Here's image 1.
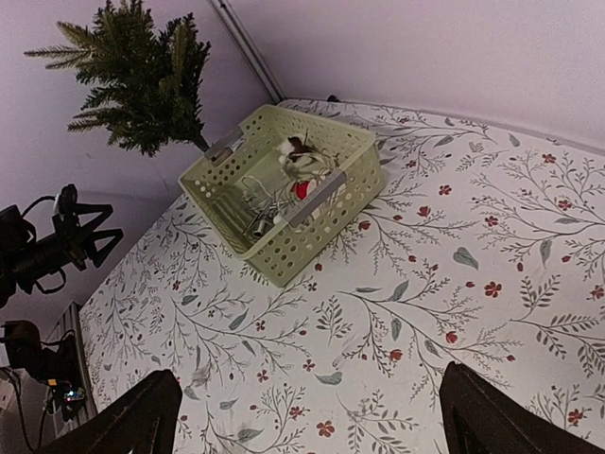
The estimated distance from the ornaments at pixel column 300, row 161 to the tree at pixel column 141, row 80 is 27.9cm.
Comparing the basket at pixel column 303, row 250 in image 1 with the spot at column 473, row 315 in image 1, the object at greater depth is the basket at pixel column 303, row 250 in image 1.
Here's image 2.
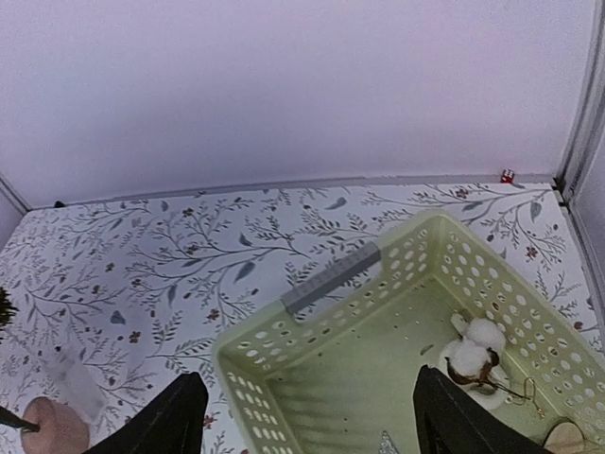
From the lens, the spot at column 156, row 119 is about 40.7cm away.
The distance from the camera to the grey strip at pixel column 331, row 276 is 22.8cm.
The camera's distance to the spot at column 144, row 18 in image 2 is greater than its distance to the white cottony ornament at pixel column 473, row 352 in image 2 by 9.0cm.
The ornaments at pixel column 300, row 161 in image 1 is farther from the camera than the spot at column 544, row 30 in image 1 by 25.1cm.
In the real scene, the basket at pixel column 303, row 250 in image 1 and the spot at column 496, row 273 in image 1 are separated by 21.3cm, point to point.
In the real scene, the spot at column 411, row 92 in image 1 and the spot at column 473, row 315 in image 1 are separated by 38.8cm, point to point.
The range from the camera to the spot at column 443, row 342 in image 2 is 24.9cm.
